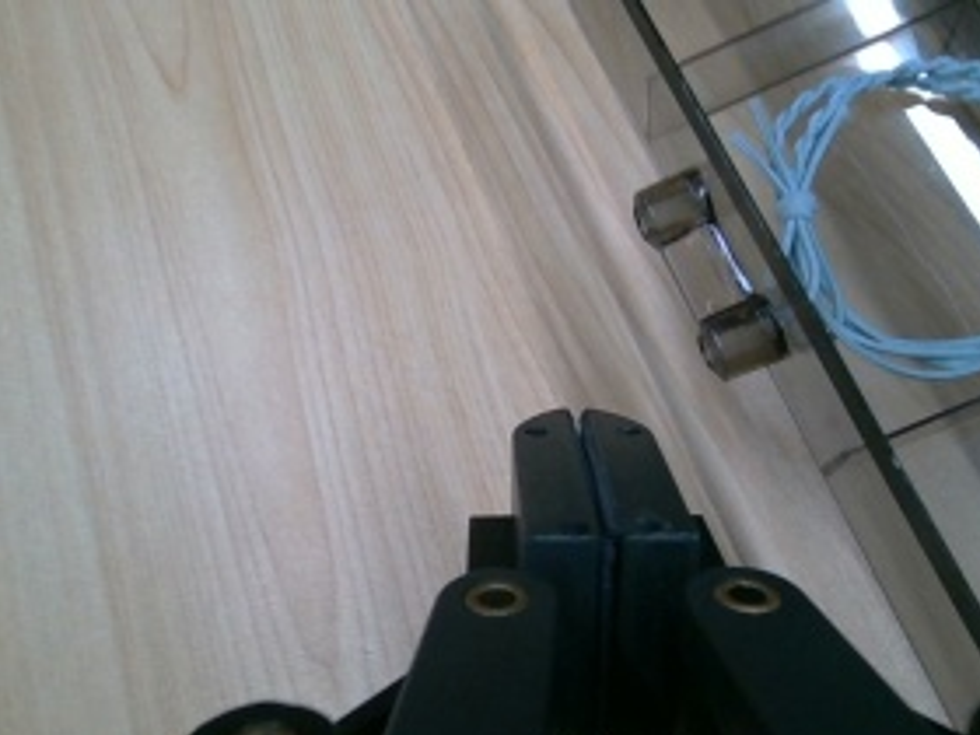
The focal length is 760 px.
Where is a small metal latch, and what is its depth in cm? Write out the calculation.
Position in the image: (743, 341)
Edge pixels: (662, 184), (755, 364)
Size in the image = sqrt((755 - 662)^2 + (364 - 184)^2) = 203 px
True size: about 3.3 cm
Depth = focal length * true size / size in the image = 760 * 3.3 / 203 = 12.4 cm
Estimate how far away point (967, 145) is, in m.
0.17
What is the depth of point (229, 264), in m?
0.17
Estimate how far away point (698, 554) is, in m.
0.08
